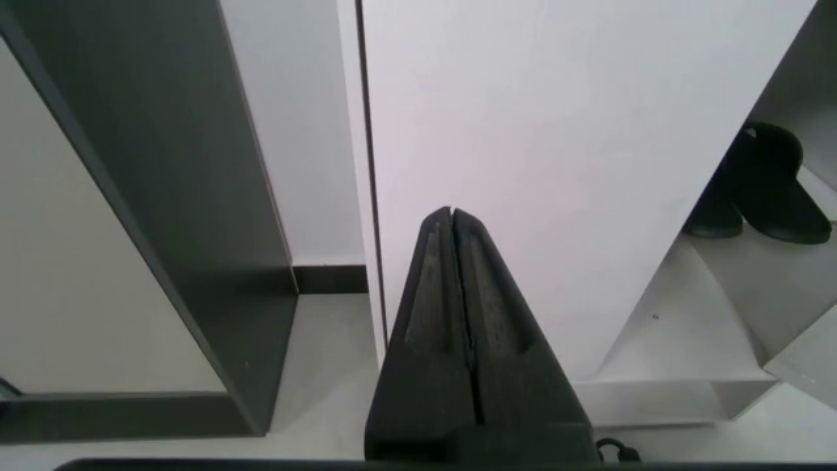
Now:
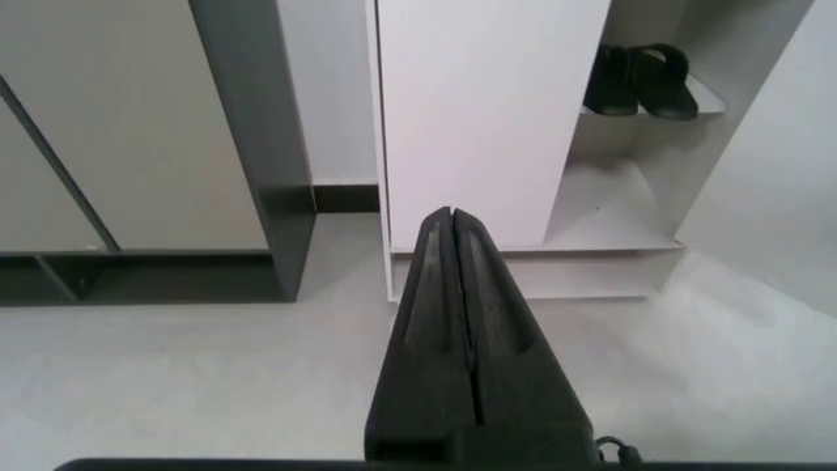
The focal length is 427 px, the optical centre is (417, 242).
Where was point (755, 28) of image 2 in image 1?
out of view
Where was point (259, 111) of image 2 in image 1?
[208, 218]
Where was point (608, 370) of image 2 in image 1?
out of view
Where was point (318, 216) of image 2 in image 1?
[301, 298]
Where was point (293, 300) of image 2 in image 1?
[265, 431]
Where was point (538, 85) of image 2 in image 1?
[616, 216]
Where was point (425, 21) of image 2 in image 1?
[451, 138]
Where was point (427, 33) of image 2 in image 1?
[452, 153]
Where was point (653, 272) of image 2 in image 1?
[725, 398]
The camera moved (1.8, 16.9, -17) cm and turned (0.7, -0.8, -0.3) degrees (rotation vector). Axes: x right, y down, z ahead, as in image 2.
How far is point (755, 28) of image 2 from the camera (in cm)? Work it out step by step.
In image 1: out of view, so can't triangulate
Depth by eye ≈ 53.6 cm
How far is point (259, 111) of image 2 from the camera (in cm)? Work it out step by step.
In image 1: (208, 218)
Lens distortion: small
Without the rotation = (208, 218) rotated by (-0.7, 0.8, 0.3) degrees = (216, 222)
Disparity in y = 222 − 111 = 111 px
Pixels from centre = 222 − 242 = -20 px
Depth = (focal length × move down − pixels from centre × move ahead) ÷ disparity = (427 × 16.9 − (-20) × (-17)) ÷ 111 = (7216.3 − 340) ÷ 111 = 6876.3 ÷ 111 = 61.9 cm
